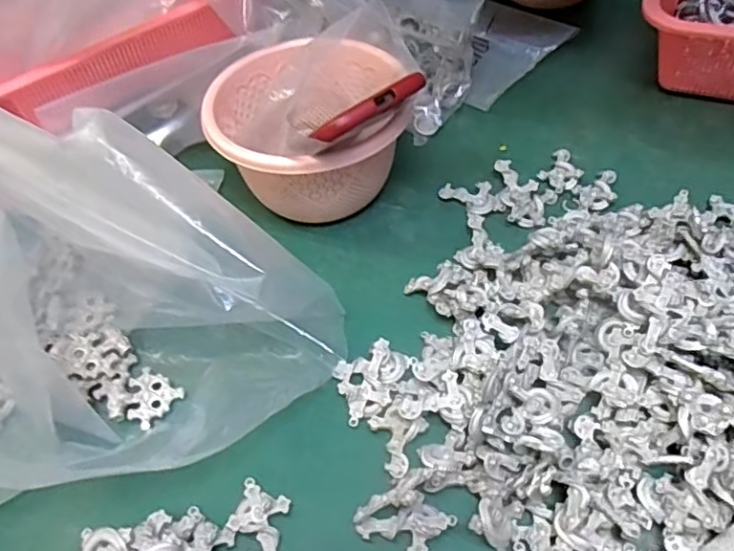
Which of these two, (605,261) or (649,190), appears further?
(649,190)

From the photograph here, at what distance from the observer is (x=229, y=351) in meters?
0.41

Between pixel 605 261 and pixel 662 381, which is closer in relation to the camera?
pixel 662 381

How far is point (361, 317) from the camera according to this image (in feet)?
1.40

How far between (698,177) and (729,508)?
0.27 m

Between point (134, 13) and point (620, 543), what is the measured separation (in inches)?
23.29

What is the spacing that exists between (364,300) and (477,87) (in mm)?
262

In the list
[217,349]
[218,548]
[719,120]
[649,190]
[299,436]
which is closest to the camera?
[218,548]

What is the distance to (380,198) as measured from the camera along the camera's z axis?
501mm

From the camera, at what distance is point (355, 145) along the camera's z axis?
1.336ft

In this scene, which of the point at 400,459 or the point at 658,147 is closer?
the point at 400,459

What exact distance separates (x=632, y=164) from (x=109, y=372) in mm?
422

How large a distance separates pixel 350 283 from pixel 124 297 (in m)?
0.16

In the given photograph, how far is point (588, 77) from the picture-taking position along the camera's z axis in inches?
22.74

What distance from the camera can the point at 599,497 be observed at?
31.7 centimetres

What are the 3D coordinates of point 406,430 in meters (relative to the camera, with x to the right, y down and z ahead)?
(0.023, 0.091, 0.366)

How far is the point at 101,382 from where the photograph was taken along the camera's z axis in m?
0.40

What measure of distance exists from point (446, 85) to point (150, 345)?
33.7 centimetres

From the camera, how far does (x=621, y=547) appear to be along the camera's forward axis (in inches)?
12.32

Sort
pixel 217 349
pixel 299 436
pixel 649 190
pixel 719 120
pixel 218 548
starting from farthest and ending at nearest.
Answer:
pixel 719 120
pixel 649 190
pixel 217 349
pixel 299 436
pixel 218 548

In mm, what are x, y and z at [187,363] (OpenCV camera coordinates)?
(-119, 58, 414)

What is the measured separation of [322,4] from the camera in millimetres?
514

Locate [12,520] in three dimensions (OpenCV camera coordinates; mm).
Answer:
(-201, 139, 355)
